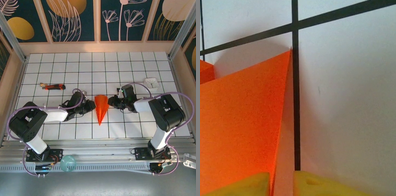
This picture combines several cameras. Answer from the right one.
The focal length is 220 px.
Getting the TCP in line with the plane at <211, 133> takes 1.4 in to the left and 0.4 in up.
The depth of the plane at <211, 133> is 4.2 in.
